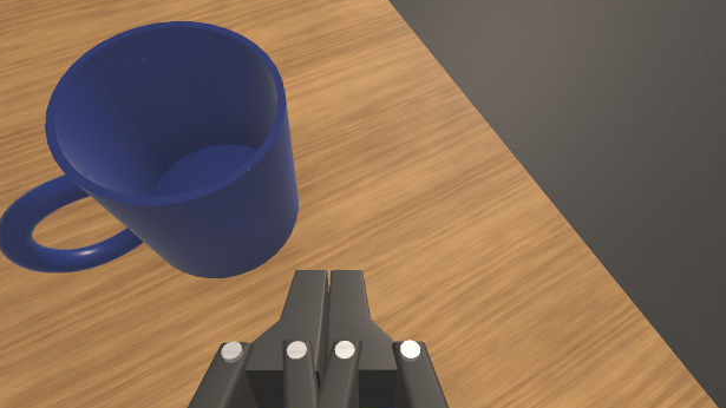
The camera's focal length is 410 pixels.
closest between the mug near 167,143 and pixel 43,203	pixel 43,203
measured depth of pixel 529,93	119.9 cm
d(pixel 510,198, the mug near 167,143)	19.1 cm
